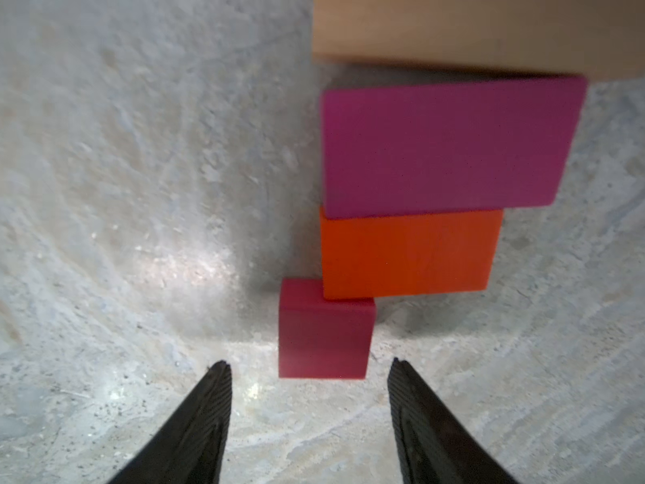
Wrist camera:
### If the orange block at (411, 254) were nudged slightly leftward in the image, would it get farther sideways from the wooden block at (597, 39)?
yes

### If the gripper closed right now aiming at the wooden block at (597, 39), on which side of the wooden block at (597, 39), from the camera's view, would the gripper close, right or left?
left

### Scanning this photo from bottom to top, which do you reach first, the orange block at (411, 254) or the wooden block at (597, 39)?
the orange block

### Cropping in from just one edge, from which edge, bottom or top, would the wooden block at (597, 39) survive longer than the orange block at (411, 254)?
bottom

